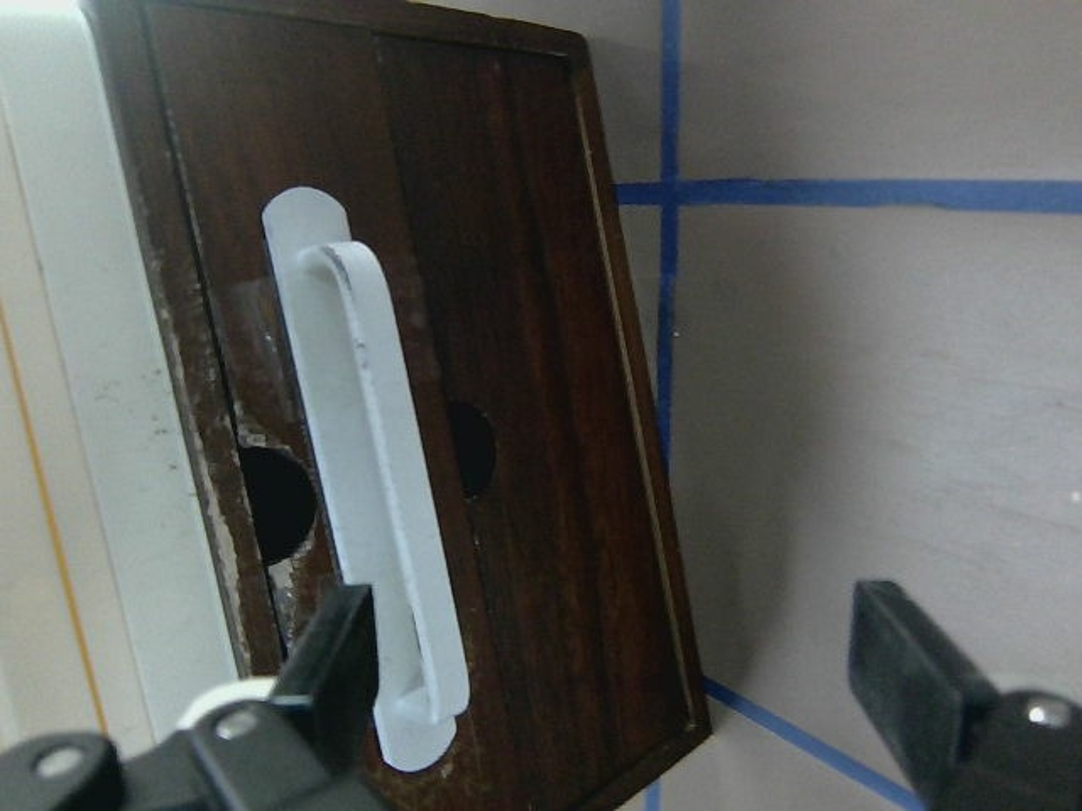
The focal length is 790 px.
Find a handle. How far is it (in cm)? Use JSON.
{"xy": [332, 286], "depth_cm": 25.6}
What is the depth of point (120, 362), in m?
0.236
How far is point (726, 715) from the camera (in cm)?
38.9
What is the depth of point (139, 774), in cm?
9.7
